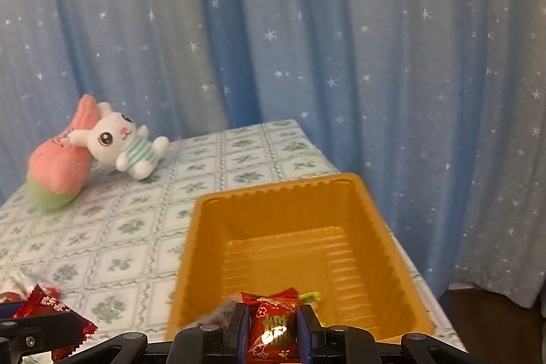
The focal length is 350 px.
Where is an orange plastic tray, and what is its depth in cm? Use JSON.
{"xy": [319, 233], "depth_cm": 46.2}
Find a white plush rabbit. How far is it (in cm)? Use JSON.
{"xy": [115, 140], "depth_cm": 62.4}
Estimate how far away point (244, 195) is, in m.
0.45
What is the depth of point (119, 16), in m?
0.75
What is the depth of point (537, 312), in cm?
107.5
